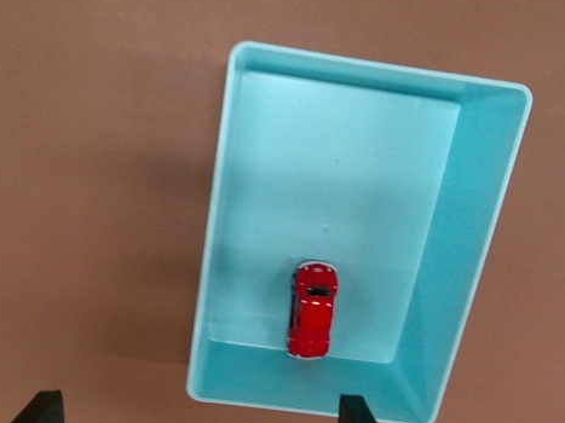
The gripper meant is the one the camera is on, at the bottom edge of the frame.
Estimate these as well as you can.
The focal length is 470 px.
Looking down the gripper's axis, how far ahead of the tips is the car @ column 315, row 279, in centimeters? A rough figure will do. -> 31
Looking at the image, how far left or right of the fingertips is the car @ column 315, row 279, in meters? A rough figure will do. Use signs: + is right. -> 0.09
